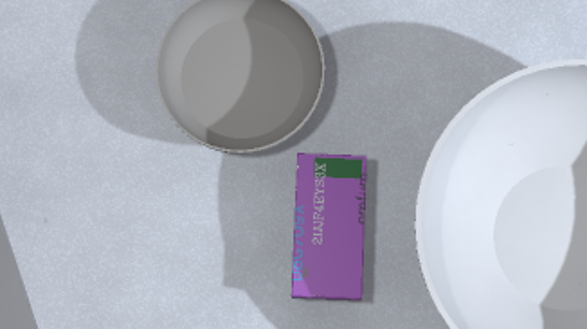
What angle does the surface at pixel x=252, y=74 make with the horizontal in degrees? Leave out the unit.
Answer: 0
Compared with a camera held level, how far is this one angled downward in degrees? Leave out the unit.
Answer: 81
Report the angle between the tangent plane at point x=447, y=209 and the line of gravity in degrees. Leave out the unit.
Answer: 44
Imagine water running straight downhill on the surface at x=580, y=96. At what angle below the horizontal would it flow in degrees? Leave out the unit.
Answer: 53
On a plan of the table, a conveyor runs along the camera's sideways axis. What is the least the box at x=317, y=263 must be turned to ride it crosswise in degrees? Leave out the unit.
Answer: 7
